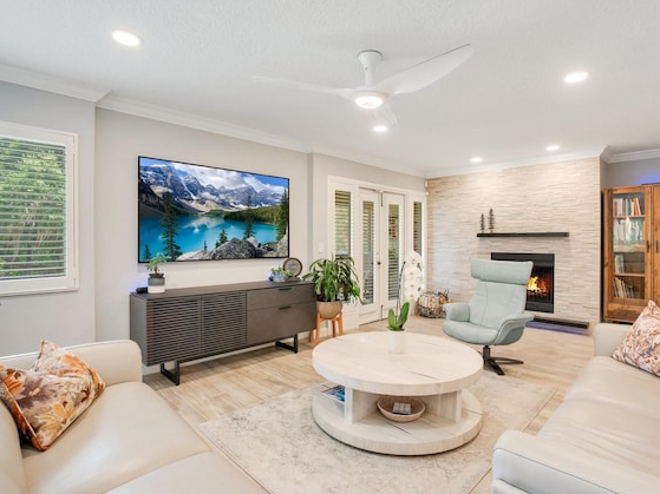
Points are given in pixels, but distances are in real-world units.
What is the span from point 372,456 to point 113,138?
10.7 ft

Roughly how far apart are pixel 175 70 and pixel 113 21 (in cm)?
61

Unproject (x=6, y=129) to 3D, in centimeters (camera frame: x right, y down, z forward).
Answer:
(-229, -84, 278)

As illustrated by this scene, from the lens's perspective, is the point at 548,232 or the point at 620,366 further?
the point at 548,232

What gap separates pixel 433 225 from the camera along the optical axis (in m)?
6.53

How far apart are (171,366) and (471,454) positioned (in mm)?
2863

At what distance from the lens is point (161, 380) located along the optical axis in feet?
11.3

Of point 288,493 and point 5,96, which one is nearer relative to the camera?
point 288,493

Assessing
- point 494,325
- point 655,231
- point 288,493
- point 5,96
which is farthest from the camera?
point 655,231

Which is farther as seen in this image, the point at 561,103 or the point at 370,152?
the point at 370,152

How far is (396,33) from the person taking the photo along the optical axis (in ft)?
7.14

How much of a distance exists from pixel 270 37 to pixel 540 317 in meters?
5.14

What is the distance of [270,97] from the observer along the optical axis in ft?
10.5

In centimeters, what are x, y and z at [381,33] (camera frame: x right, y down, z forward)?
(31, -125, 219)

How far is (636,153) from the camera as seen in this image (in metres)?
5.03

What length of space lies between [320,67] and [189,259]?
2.24 meters

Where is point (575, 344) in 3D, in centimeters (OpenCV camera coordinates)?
(290, 116, 432)

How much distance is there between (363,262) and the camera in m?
5.51

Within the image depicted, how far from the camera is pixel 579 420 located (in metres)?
1.65

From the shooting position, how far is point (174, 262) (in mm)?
3727

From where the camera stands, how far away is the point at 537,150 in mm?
4914

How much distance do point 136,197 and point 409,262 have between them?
2.53 meters

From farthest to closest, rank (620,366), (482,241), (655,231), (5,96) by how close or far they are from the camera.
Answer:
(482,241) > (655,231) > (5,96) > (620,366)
